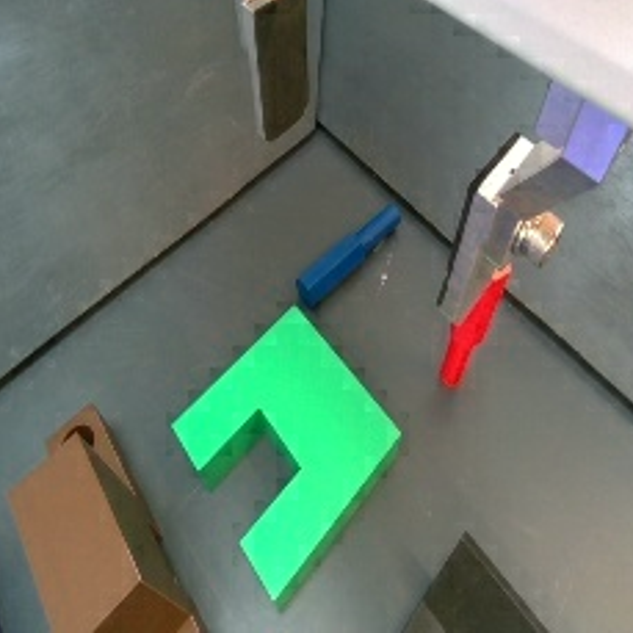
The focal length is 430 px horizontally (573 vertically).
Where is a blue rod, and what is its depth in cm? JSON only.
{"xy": [349, 258], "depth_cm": 34.2}
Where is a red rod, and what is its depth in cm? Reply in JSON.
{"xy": [474, 327], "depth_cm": 25.8}
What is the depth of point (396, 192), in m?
0.399
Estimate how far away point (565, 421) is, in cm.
30.0
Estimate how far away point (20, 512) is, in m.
0.173
